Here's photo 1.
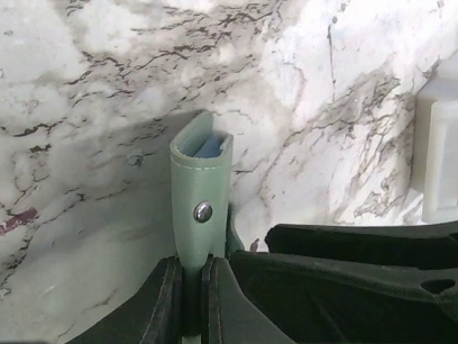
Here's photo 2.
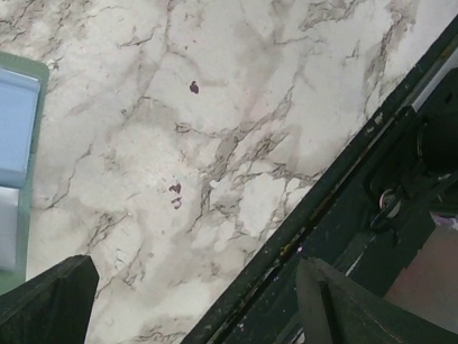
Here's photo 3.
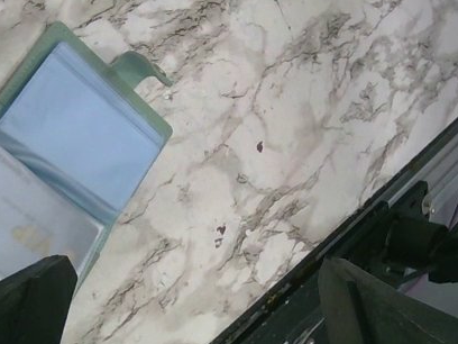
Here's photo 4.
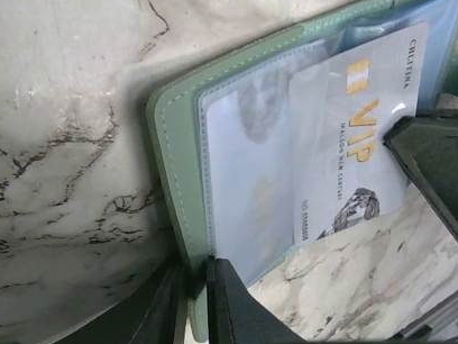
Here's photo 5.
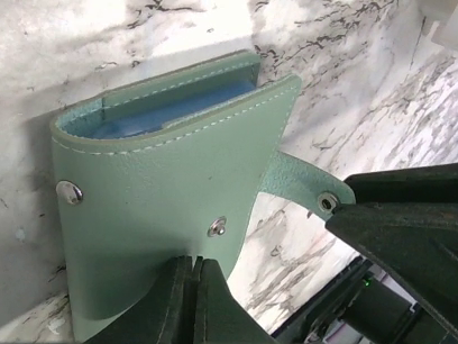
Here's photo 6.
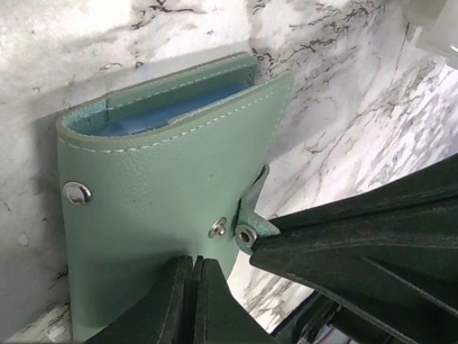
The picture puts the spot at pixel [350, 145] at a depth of 278 mm.
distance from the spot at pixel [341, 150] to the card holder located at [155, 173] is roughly 182 mm
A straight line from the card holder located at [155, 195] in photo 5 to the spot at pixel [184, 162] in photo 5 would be 11 mm long.
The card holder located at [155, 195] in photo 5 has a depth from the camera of 111 mm.
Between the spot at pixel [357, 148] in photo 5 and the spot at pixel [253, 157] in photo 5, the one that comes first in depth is the spot at pixel [253, 157] in photo 5.
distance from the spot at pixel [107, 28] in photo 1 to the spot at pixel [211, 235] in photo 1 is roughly 75 mm
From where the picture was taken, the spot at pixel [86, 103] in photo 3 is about 264 mm away.
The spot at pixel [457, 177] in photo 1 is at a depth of 360 mm.
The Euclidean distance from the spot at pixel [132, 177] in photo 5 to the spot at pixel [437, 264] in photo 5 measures 118 mm.
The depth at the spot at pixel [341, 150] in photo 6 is 268 mm.
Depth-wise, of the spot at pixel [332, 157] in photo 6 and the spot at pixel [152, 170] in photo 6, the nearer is the spot at pixel [152, 170] in photo 6.
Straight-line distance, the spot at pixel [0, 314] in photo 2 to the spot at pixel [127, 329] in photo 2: 247 mm.
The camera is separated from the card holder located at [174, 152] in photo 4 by 116 mm.
